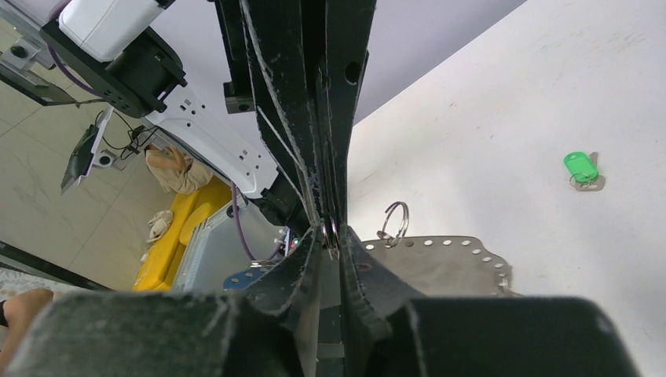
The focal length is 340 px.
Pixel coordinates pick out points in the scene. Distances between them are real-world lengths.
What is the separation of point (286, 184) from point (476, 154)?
327mm

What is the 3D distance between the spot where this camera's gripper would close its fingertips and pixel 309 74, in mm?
69

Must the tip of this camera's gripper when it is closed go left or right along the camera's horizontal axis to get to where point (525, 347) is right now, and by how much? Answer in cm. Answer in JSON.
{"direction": "right", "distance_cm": 1.8}

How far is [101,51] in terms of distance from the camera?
36.4cm

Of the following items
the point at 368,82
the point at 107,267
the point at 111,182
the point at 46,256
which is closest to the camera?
the point at 368,82

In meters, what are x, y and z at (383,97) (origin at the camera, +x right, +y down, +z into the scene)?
(0.121, -0.224, 0.808)

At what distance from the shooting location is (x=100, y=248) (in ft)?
8.264

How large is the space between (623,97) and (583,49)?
0.418 ft

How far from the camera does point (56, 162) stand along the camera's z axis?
8.189 feet

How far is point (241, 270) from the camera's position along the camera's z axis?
0.744 meters

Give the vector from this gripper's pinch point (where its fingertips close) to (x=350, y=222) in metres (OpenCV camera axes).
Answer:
(0.032, 0.036, 0.442)

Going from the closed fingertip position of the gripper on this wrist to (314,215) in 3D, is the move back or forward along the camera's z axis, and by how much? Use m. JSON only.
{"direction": "forward", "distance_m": 0.019}

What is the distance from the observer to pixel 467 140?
1.713 ft

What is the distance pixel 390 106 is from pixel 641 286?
54.9cm

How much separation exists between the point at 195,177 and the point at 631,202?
123.16 inches

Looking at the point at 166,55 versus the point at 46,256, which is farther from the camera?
the point at 46,256

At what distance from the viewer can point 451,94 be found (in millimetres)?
625

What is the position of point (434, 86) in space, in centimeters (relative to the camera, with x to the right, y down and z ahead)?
(20.3, -21.1, 67.6)

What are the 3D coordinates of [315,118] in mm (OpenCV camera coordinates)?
(-8, -33, 153)

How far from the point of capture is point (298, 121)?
151 mm

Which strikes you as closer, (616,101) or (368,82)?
(616,101)

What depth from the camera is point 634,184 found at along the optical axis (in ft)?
1.088

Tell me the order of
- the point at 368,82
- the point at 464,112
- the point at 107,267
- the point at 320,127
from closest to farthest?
the point at 320,127
the point at 464,112
the point at 368,82
the point at 107,267

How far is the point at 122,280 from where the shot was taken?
2547mm

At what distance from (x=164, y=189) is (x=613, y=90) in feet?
11.161

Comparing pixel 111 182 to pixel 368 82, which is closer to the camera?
pixel 368 82

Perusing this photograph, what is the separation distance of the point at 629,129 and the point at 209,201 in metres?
3.003
